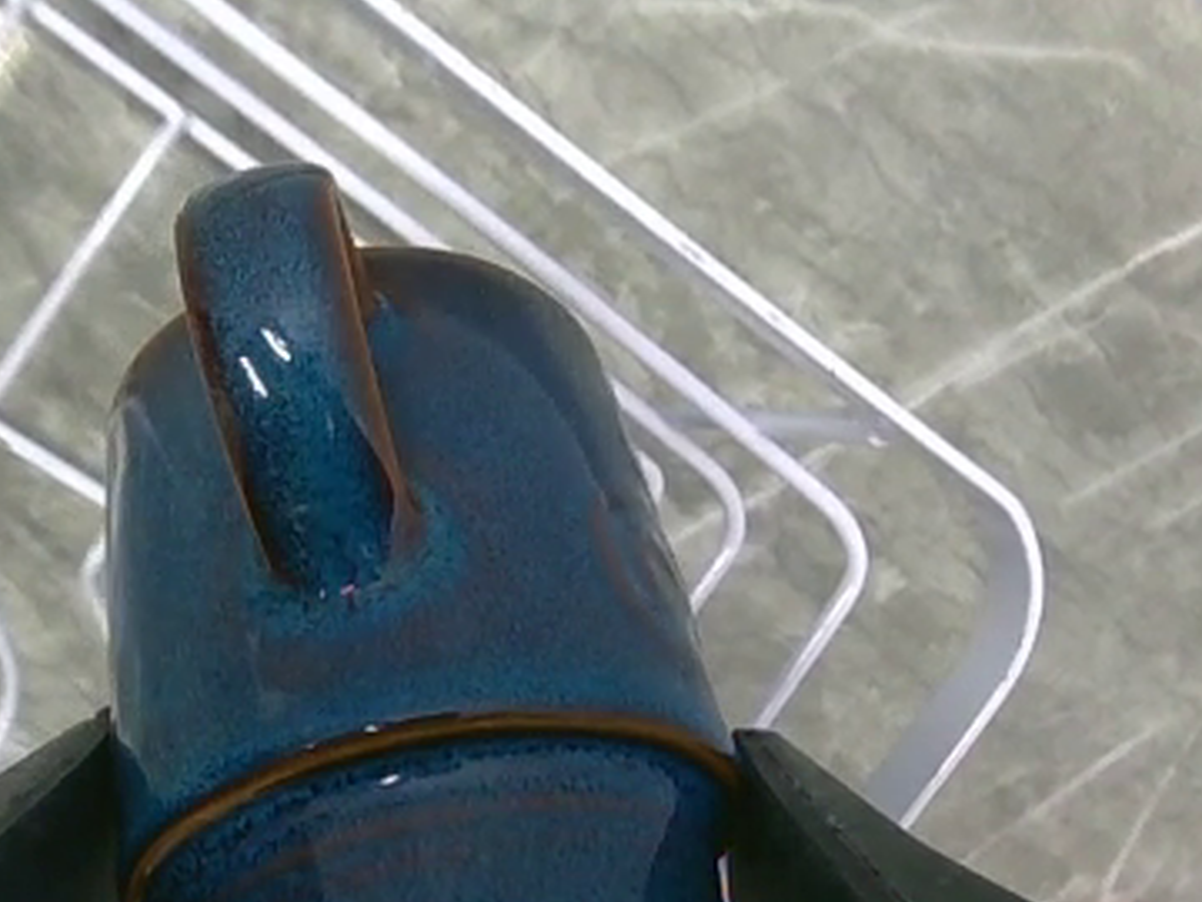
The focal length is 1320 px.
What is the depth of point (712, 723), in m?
0.125
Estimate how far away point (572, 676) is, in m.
0.114
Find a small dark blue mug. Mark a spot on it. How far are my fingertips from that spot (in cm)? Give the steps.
Where the fingertips would meet: at (425, 754), depth ≈ 14.9 cm
Small dark blue mug: at (422, 733), depth ≈ 10.9 cm
Forward = object depth - fingertip depth = 10.9 - 14.9 = -4.0 cm
Right of the fingertips ≈ 0.1 cm
Down from the fingertips ≈ -0.7 cm
Distance = √(forward² + right² + down²) = √((-4.0)² + 0.1² + (-0.7)²) = 4.1 cm
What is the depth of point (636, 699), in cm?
11.7
